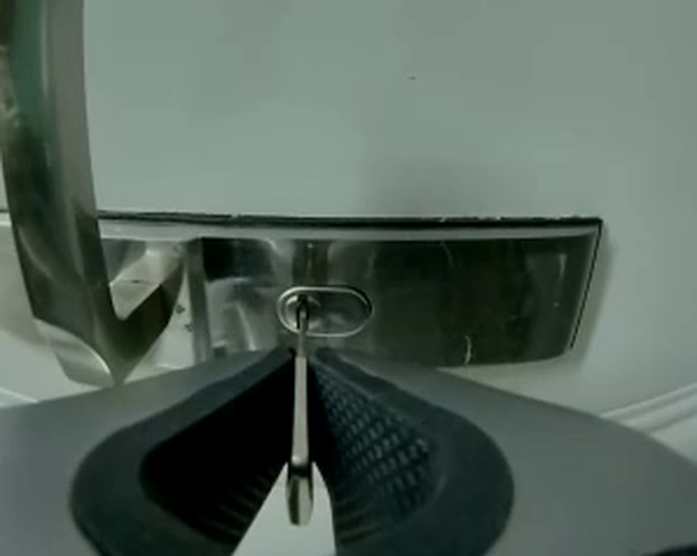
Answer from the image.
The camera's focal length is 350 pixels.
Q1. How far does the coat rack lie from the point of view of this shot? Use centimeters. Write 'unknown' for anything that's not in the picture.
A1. unknown

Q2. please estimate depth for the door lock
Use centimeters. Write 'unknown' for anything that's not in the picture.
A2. 15.2

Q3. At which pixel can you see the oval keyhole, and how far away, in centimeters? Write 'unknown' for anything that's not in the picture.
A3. 326,311, 15.0 cm

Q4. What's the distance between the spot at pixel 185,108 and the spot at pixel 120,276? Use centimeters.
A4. 7.5

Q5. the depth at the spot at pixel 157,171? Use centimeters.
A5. 12.7

